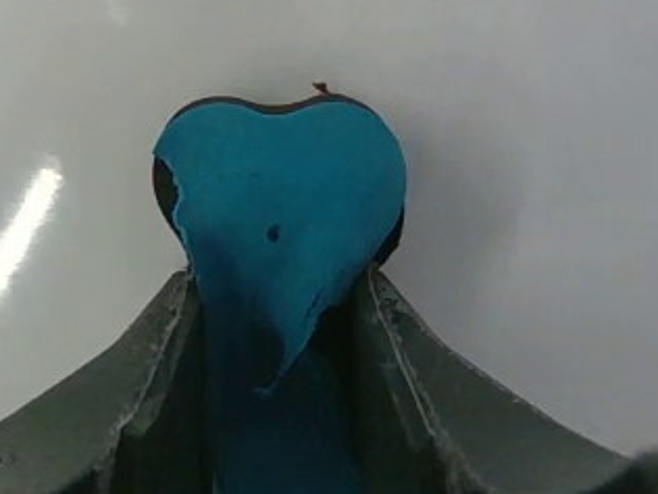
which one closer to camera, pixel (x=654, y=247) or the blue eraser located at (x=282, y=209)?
The blue eraser located at (x=282, y=209).
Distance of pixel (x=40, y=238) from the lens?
16.5cm.
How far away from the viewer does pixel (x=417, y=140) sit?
15.8cm.
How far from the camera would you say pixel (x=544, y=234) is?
16.6cm.
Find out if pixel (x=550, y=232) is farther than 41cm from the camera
No.
